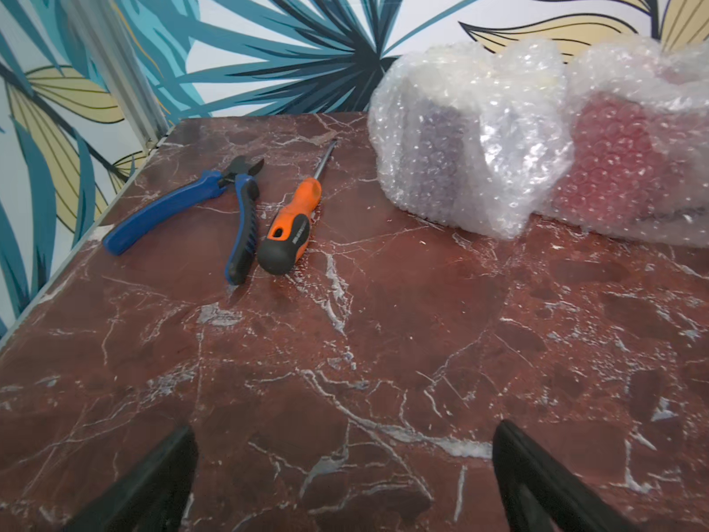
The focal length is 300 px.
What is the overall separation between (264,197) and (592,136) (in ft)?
0.836

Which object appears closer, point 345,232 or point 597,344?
point 597,344

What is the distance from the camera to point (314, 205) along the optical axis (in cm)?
25.0

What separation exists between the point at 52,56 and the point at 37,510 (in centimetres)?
38.5

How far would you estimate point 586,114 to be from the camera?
0.193 metres

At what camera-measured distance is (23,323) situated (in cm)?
20.2

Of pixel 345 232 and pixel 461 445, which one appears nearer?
pixel 461 445

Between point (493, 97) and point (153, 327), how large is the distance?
25.0 centimetres

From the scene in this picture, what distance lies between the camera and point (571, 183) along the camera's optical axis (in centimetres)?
22.4

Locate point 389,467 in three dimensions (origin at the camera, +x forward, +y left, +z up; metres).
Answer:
(0.149, -0.017, -0.093)

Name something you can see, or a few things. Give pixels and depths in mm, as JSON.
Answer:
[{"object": "orange screwdriver", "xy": [289, 226], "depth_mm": 213}, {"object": "red mug", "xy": [622, 174], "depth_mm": 201}, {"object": "lavender mug", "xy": [434, 152], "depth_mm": 191}]

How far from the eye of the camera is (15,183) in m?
0.259

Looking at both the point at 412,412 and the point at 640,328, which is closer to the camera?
the point at 412,412

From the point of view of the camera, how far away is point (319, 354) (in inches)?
7.29

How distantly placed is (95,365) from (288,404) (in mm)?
129

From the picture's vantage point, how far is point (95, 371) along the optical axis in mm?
180

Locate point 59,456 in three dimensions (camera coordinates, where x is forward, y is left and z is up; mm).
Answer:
(152, 158, -95)

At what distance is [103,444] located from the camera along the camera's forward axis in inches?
6.10
